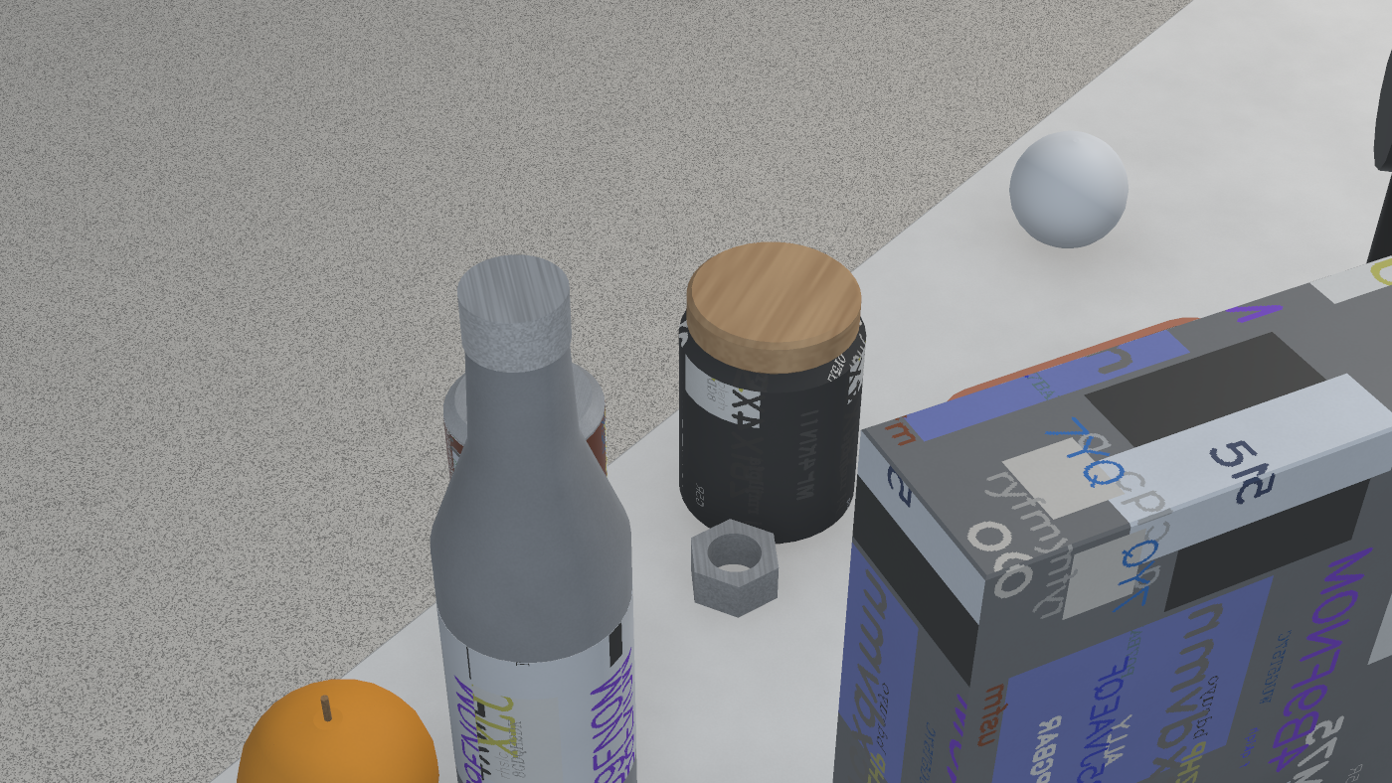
checking depth order, the jar near (771, 390) or the ball near (1069, 189) nearer the camera?
jar
Tell me how far into the scene the bottle near (532, 552) sits, measured from the camera. I need it in centimetres. Digits only.
55.3
In this picture, how far from the camera is the nut near (734, 550)? I need it in centimetres. Digits only.
76.1
Compared with the point at (765, 253), is the point at (475, 188) closer to the camera?
no
Estimate, in the real 3D scene, the distance from the bottle near (532, 552) to the ball near (1069, 189). I need it in centimetres. Digits only.
42.2
So how far away from us is the point at (954, 119) in this picture? I need it in centimetres. Digits only.
212.8
